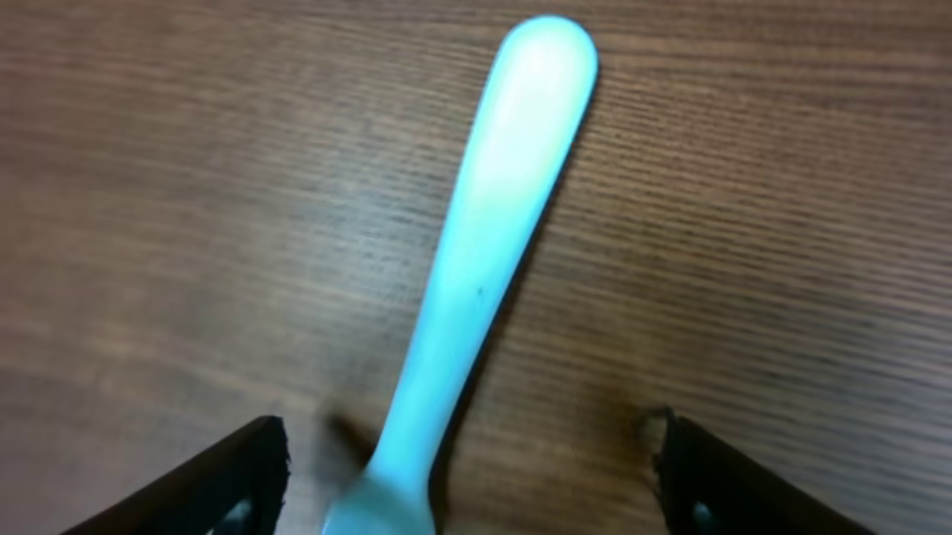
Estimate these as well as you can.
Q1. The white plastic utensil at (540, 82): how do the jaws need to move on all three axes to get there? Measure in cm. Use signs: + is right and up and forward.
A1. [1.4, 6.3, 3.9]

